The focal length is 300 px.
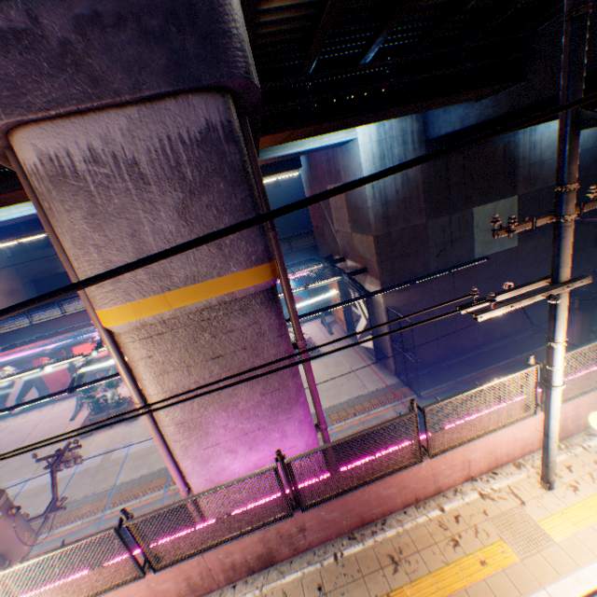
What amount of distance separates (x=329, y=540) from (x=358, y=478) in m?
1.48

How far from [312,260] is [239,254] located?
1890cm

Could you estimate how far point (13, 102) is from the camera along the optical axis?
4.01m

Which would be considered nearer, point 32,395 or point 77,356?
point 77,356

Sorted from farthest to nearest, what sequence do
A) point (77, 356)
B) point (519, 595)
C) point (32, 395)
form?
point (32, 395) → point (77, 356) → point (519, 595)

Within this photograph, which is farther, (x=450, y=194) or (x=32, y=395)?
(x=32, y=395)

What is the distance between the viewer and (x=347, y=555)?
5363 mm

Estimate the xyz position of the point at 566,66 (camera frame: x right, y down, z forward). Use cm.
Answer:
(305, -263, 339)

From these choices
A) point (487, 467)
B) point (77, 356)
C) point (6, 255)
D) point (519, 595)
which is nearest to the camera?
point (519, 595)

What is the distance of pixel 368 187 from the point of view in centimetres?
1524

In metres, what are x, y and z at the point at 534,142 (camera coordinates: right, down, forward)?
(13.19, -8.72, 16.66)

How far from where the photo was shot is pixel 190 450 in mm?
6297

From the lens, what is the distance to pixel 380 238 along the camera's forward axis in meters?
16.2

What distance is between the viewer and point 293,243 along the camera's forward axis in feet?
123

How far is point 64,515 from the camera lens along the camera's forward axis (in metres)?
15.0

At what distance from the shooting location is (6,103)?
13.1 ft

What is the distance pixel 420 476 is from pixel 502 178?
1764cm

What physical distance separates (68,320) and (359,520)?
28.0 metres

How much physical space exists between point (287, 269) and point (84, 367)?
1445 cm

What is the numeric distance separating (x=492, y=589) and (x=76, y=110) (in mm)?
9283

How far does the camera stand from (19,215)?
1231cm

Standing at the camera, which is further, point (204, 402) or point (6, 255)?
point (6, 255)

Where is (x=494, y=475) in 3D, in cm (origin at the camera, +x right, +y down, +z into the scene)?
(396, 357, 603)
